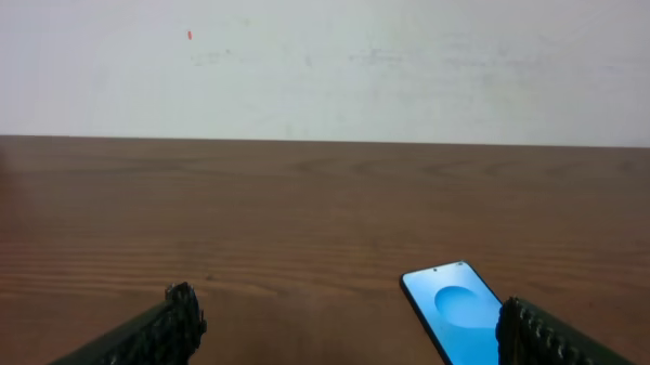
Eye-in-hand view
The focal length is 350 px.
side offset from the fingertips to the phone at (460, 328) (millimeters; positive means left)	-92
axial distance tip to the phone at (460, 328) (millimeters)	137
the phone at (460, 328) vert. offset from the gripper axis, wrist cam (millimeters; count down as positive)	+154
